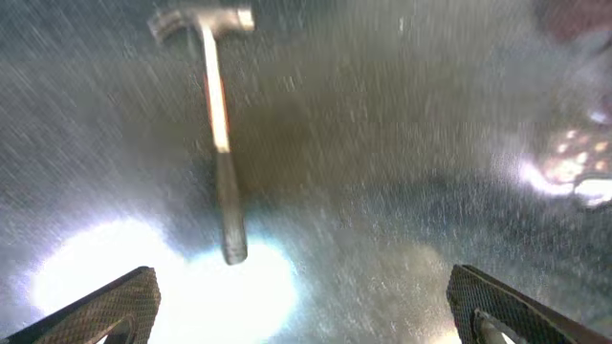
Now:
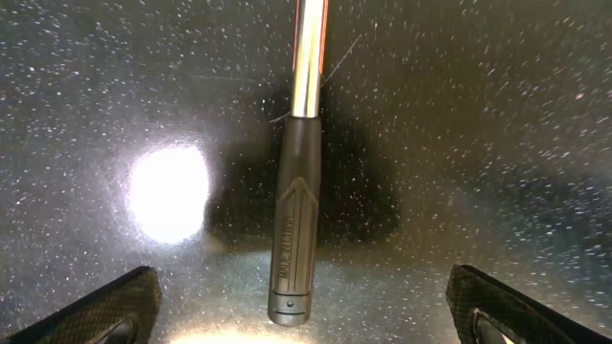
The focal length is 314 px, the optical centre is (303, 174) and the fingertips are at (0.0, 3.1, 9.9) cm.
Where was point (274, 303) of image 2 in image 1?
[225, 252]
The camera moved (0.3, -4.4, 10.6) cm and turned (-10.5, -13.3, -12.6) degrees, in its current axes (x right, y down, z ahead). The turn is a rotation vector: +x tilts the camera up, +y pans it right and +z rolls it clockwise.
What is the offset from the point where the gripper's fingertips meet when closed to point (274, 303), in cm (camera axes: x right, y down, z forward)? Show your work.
In image 1: (225, 252)
Lens distortion: small
Without the rotation = (225, 252) rotated by (10.5, 13.3, 12.6) degrees = (292, 182)
Shift in y = 182 - 303 = -121 px
Pixels from centre = 182 - 174 = 8 px
Depth = (focal length × move down - pixels from centre × move ahead) / shift = (314 × (-4.4) - 8 × 10.6) / (-121) = (-1381.6 - 84.8) / (-121) = -1466.4 / (-121) = 12.1 cm
Right of the camera = (x - centre x) × depth / focal length = (274 - 303) × 12.1 / 314 = -1.1 cm
Down from the camera = (y - centre y) × depth / focal length = (303 - 174) × 12.1 / 314 = 5.0 cm
From the fingertips = (right, down, depth) - fingertips = (-1.1, 5.0, 12.1) - (0.0, 3.1, 9.9) = (-1.1, 1.9, 2.2) cm
Between the fingers? no
